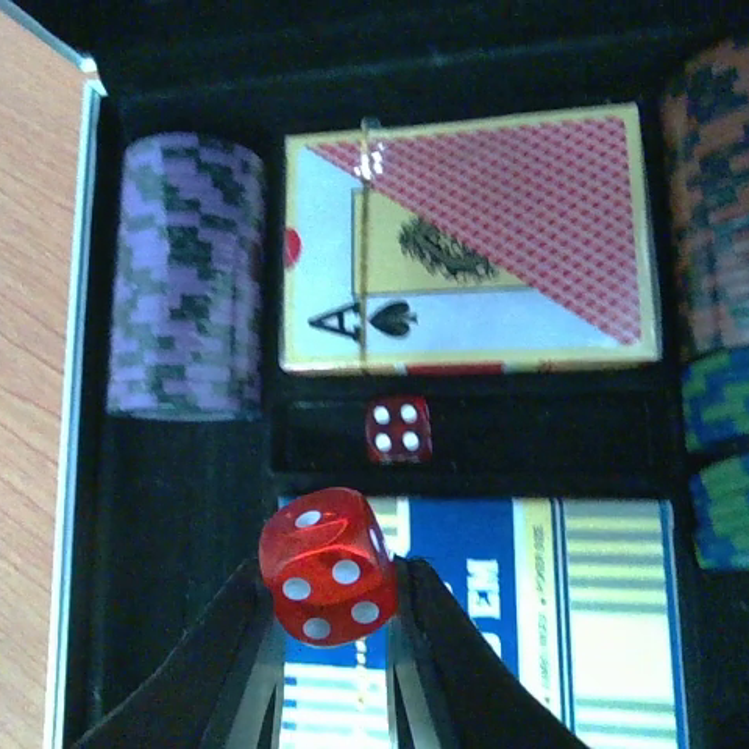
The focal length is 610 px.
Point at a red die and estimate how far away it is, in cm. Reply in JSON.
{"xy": [328, 570], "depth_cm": 8.4}
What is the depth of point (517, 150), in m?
0.154
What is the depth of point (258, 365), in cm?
15.9
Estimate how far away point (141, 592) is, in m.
0.163
